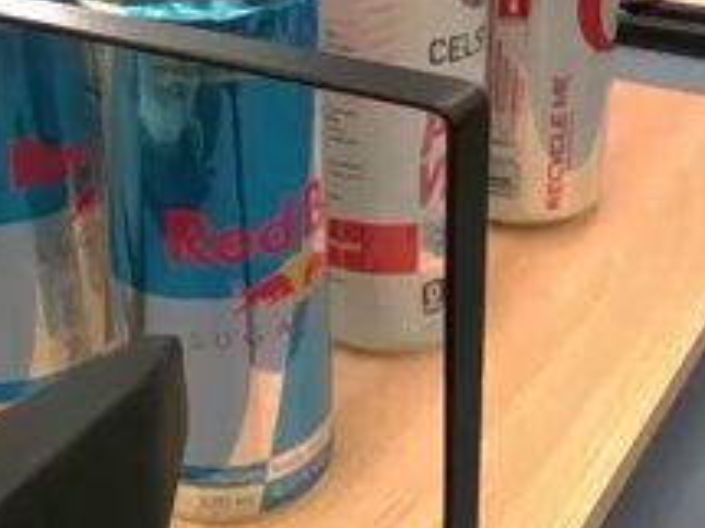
What is the distance between the camera and the surface at (450, 4) in inches? Answer in a sentence.
The depth is 11.1 inches.

Check whether the distance from the camera to the surface at (388, 398) exceeds 20 inches. (yes/no)
No

I want to know how far the surface at (664, 224) is from the camera. Use inches. Tell me briefly.
Close to 16.2 inches.

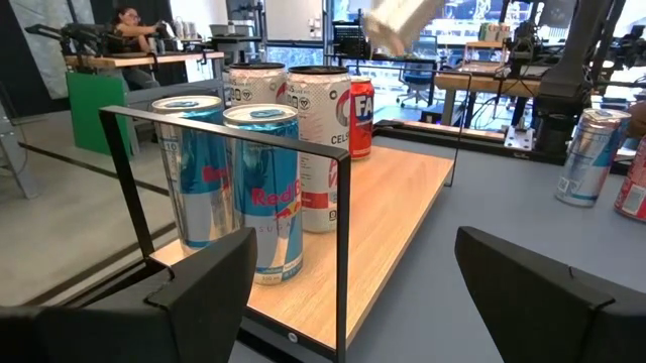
What is the distance between the camera and the surface at (78, 147) in inches? Answer in a sentence.
The depth is 139.7 inches.

Check whether the distance from the camera to the surface at (44, 71) exceeds 93 inches. (yes/no)
Yes

I want to know how far the surface at (341, 157) is from the camera. Use inches. Tell me briefly.
Close to 5.9 inches.

